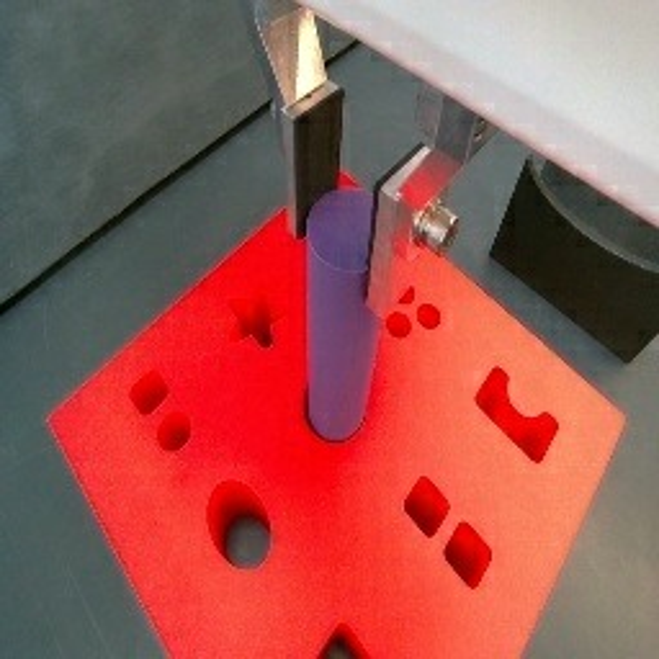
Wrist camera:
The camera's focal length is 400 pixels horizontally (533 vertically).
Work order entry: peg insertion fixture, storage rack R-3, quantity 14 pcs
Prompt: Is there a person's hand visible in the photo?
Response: No, there isn't.

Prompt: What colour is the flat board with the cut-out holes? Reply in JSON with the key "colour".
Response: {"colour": "red"}

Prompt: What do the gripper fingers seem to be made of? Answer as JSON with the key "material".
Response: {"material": "metal"}

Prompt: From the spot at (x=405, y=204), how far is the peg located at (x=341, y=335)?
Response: 6 centimeters

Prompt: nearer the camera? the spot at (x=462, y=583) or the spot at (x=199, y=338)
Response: The spot at (x=462, y=583)

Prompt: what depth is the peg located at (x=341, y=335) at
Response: 16 centimeters

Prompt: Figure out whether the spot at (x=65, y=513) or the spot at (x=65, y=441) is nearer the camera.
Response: The spot at (x=65, y=441)

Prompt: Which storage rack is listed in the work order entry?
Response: R-3

